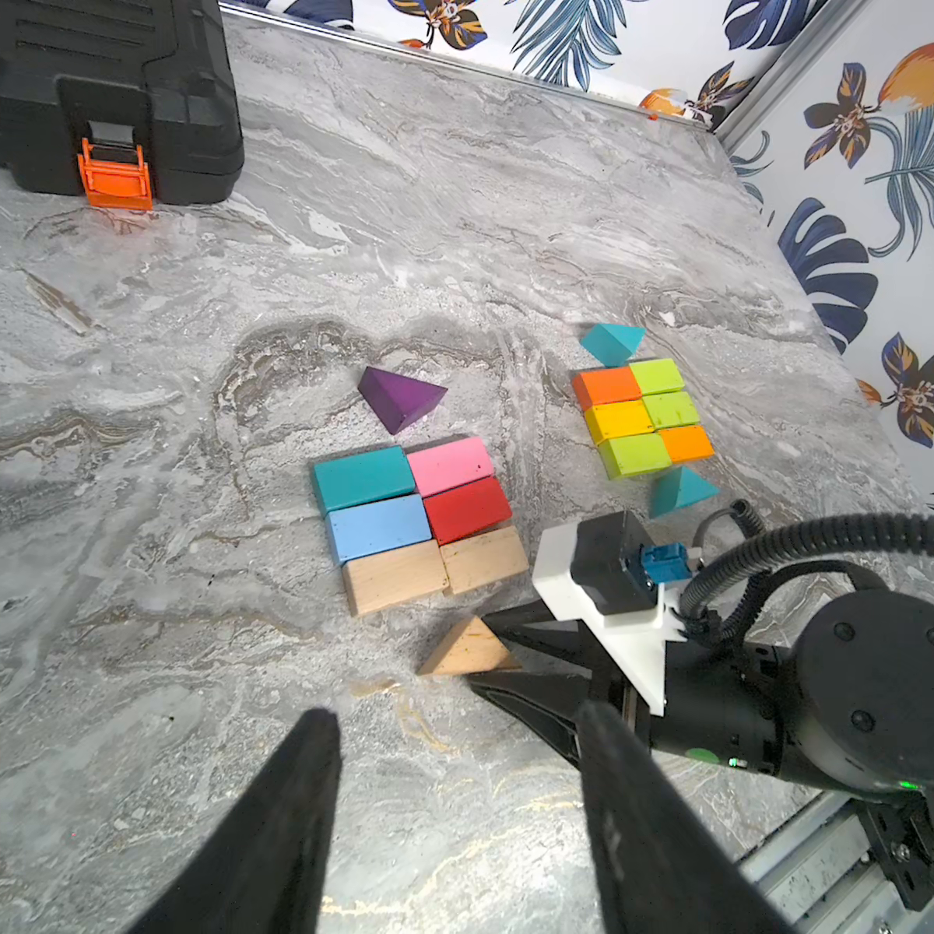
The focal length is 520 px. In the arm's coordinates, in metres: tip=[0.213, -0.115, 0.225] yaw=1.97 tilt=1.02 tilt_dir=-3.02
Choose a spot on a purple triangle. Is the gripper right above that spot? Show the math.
Purple triangle: pixel (398, 397)
Where the gripper would land: (294, 741)
Error right in the image ~ 0.040 m
Error up in the image ~ 0.199 m
Image right, in the arm's axes = (cos(yaw), sin(yaw)) = (cos(1.97), sin(1.97)) = (-0.389, 0.921)
Image up, in the arm's axes = (-sin(yaw), cos(yaw)) = (-0.921, -0.389)
Move = error right * image right + error up * image up = 0.040 * (-0.389, 0.921) + 0.199 * (-0.921, -0.389) = (-0.199, -0.041) m
Target = tip + move = (0.213, -0.115) + (-0.199, -0.041) = (0.014, -0.156) m
Length of the move = sqrt((-0.199)**2 + (-0.041)**2) = 0.203 m
Lined up (within 0.02 m)? 0.203 >= 0.02, so no
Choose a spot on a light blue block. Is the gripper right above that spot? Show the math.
Light blue block: pixel (377, 527)
Where the gripper would land: (294, 741)
Error right in the image ~ 0.031 m
Error up in the image ~ 0.107 m
Image right, in the arm's axes = (cos(yaw), sin(yaw)) = (cos(1.97), sin(1.97)) = (-0.389, 0.921)
Image up, in the arm's axes = (-sin(yaw), cos(yaw)) = (-0.921, -0.389)
Move = error right * image right + error up * image up = 0.031 * (-0.389, 0.921) + 0.107 * (-0.921, -0.389) = (-0.111, -0.013) m
Target = tip + move = (0.213, -0.115) + (-0.111, -0.013) = (0.102, -0.128) m
Length of the move = sqrt((-0.111)**2 + (-0.013)**2) = 0.112 m
Lined up (within 0.02 m)? 0.112 >= 0.02, so no
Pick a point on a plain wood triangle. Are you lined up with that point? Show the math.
Plain wood triangle: pixel (471, 650)
Where the gripper would land: (294, 741)
Error right in the image ~ 0.094 m
Error up in the image ~ 0.044 m
Image right, in the arm's axes = (cos(yaw), sin(yaw)) = (cos(1.97), sin(1.97)) = (-0.389, 0.921)
Image up, in the arm's axes = (-sin(yaw), cos(yaw)) = (-0.921, -0.389)
Move = error right * image right + error up * image up = 0.094 * (-0.389, 0.921) + 0.044 * (-0.921, -0.389) = (-0.077, 0.069) m
Target = tip + move = (0.213, -0.115) + (-0.077, 0.069) = (0.136, -0.046) m
Length of the move = sqrt((-0.077)**2 + 0.069**2) = 0.103 m
Lined up (within 0.02 m)? 0.103 >= 0.02, so no
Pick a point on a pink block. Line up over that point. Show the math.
Pink block: pixel (451, 465)
Where the gripper would land: (294, 741)
Error right in the image ~ 0.079 m
Error up in the image ~ 0.156 m
Image right, in the arm's axes = (cos(yaw), sin(yaw)) = (cos(1.97), sin(1.97)) = (-0.389, 0.921)
Image up, in the arm's axes = (-sin(yaw), cos(yaw)) = (-0.921, -0.389)
Move = error right * image right + error up * image up = 0.079 * (-0.389, 0.921) + 0.156 * (-0.921, -0.389) = (-0.174, 0.012) m
Target = tip + move = (0.213, -0.115) + (-0.174, 0.012) = (0.039, -0.103) m
Length of the move = sqrt((-0.174)**2 + 0.012**2) = 0.174 m
Lined up before the move (within 0.02 m)? 0.174 >= 0.02, so no
